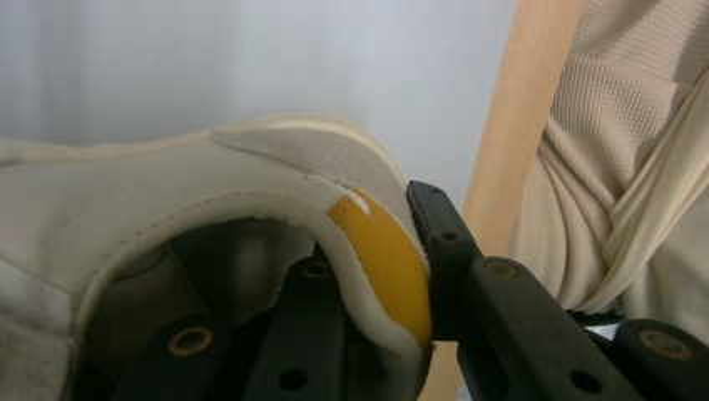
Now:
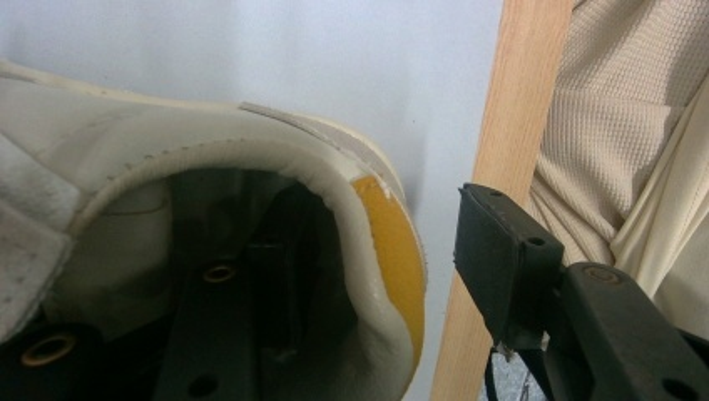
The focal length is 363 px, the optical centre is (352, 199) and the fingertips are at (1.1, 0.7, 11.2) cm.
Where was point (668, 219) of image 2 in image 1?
[666, 190]
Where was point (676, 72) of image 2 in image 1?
[689, 51]
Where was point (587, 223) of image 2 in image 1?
[590, 190]
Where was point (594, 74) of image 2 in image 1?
[613, 44]
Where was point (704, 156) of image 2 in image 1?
[705, 131]
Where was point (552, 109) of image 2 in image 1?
[568, 76]
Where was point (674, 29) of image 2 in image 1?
[695, 7]
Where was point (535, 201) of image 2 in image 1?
[545, 164]
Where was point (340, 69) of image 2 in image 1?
out of view
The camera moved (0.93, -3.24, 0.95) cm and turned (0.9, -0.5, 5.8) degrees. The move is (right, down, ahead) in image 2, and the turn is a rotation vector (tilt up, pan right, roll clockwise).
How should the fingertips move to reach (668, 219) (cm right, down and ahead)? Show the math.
Match in image 1: (666, 190)
Lens distortion: small
Without the rotation = (666, 190) rotated by (-0.9, 0.5, -5.8) degrees = (669, 164)
Disparity in y = 164 - 219 = -55 px
Pixels from centre = 164 - 199 = -35 px
Depth = (focal length × move down - pixels from centre × move ahead) / disparity = (363 × (-3.24) - (-35) × 0.95) / (-55) = (-1176.12 - (-33.25)) / (-55) = -1142.87 / (-55) = 20.8 cm
Right of the camera ≈ 18.3 cm
Down from the camera ≈ 1.2 cm
Offset = (right, down, depth) - fingertips = (18.3, 1.2, 20.8) - (1.1, 0.7, 11.2) = (17.2, 0.5, 9.6) cm
Between the fingers? no
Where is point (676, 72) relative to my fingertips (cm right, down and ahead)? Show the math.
Match in image 1: (689, 51)
Lens distortion: small
Without the rotation = (689, 51) rotated by (-0.9, 0.5, -5.8) degrees = (676, 23)
Disparity in y = 23 - 72 = -49 px
Pixels from centre = 23 - 199 = -176 px
Depth = (focal length × move down - pixels from centre × move ahead) / disparity = (363 × (-3.24) - (-176) × 0.95) / (-49) = (-1176.12 - (-167.2)) / (-49) = -1008.92 / (-49) = 20.6 cm
Right of the camera = (x - centre x) × depth / focal length = (676 - 352) × 20.6 / 363 = 18.4 cm
Down from the camera = (y - centre y) × depth / focal length = (72 - 199) × 20.6 / 363 = -7.2 cm
Offset = (right, down, depth) - fingertips = (18.4, -7.2, 20.6) - (1.1, 0.7, 11.2) = (17.3, -7.9, 9.4) cm
Between the fingers? no
